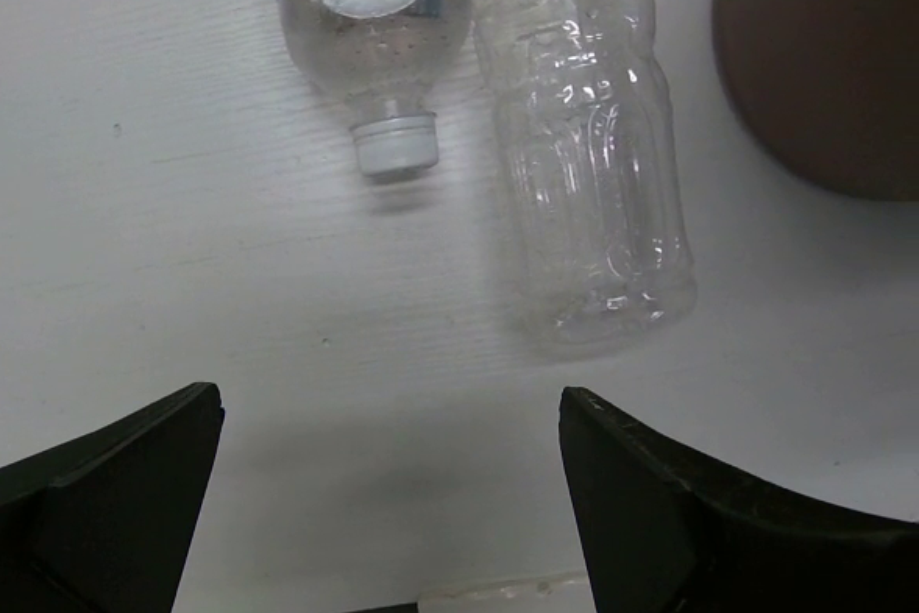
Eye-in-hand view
(1) Measure the sideways offset of the bottle seen at 564,17 from the jaws. (Unit: cm) Write numbers in words.
Solution: Right five centimetres.
(2) How far must you still advance to be level with the bottle seen at 564,17 (cm)? Write numbers in words.
Solution: Twelve centimetres.
